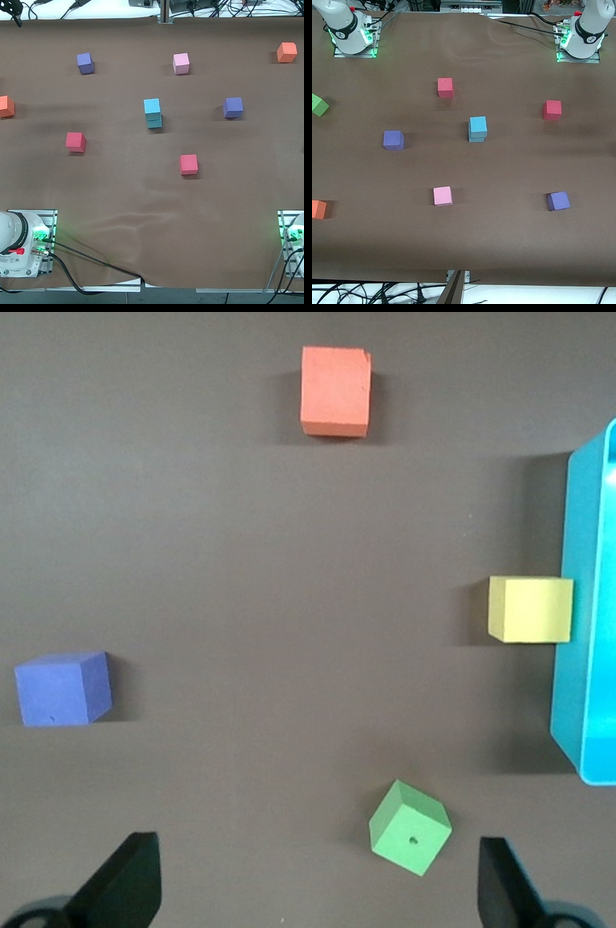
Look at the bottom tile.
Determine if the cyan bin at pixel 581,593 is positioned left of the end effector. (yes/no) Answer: no
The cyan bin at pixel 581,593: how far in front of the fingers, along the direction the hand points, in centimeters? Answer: About 34.2 cm, forward only.
